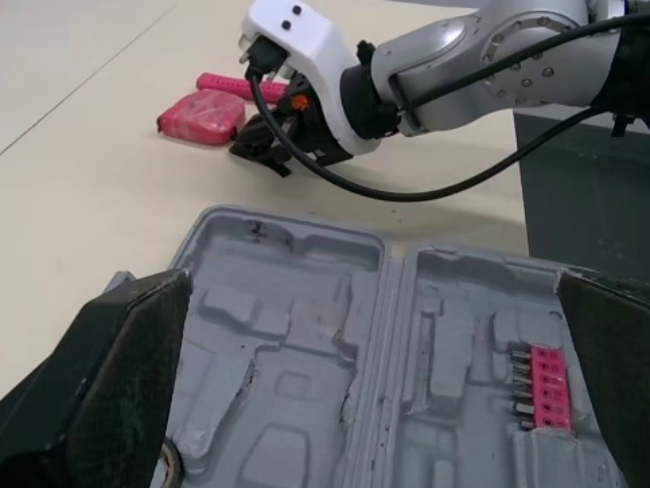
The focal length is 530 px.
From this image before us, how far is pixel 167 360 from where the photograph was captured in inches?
3.40

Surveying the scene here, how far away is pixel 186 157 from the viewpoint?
0.412 metres

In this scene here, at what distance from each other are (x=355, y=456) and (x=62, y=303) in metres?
0.188

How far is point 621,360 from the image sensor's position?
0.081 meters

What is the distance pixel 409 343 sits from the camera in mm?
268

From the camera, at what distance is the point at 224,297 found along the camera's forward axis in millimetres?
287

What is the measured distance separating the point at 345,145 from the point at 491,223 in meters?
0.115

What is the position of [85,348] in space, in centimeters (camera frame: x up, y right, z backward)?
(-1.3, -3.0, -6.7)

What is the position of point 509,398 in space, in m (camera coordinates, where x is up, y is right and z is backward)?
(-0.076, 0.090, -0.259)

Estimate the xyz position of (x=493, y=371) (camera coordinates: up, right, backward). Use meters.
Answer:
(-0.065, 0.085, -0.268)

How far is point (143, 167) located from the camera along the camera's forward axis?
0.401 m

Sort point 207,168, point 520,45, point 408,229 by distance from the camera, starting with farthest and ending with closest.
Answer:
point 207,168, point 408,229, point 520,45

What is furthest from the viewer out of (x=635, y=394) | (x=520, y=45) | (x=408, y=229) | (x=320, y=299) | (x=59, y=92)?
(x=59, y=92)

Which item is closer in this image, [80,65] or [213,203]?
[213,203]

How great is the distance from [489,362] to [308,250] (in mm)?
123

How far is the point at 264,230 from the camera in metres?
0.332

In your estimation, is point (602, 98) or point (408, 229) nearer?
point (602, 98)

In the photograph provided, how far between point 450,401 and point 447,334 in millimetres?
38

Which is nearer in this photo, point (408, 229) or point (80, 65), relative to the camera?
point (408, 229)

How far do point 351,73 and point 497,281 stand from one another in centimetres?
15.2

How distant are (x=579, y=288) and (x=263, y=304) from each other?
0.214 metres

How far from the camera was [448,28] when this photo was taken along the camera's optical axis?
284 mm

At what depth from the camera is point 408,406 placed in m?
0.248
